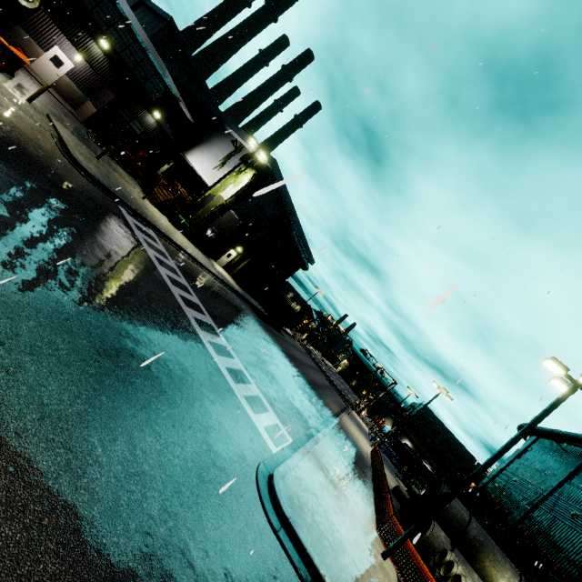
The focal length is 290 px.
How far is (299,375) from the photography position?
91.7 ft

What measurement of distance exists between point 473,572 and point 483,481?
60.6 ft

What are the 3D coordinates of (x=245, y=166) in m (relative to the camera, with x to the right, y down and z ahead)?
(-4.25, -11.49, 26.94)

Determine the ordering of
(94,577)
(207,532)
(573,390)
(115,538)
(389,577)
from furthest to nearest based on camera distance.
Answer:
(573,390), (389,577), (207,532), (115,538), (94,577)

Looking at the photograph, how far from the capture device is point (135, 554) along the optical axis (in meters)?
3.79

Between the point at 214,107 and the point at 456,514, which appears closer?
the point at 456,514

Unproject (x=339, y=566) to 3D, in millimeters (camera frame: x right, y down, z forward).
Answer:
(1264, 7145, 7559)

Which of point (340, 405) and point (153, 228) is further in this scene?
point (340, 405)

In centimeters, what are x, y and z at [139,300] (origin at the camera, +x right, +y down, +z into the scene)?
(-488, 31, 938)

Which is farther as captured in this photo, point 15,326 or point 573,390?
point 573,390

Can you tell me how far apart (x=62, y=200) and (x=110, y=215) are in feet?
11.3

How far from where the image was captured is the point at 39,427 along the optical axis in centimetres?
390

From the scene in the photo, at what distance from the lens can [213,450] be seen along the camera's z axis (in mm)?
6934

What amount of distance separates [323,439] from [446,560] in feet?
24.4

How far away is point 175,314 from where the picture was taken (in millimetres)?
11297

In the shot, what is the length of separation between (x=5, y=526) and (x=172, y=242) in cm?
1904

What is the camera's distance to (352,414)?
43.7 m

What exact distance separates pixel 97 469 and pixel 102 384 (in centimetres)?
167

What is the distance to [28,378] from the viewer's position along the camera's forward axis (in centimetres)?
426

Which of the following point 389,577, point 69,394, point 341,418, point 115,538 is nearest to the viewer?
point 115,538

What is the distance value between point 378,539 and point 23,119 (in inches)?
901

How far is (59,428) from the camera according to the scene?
4121mm

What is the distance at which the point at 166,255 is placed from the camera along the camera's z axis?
16719 mm
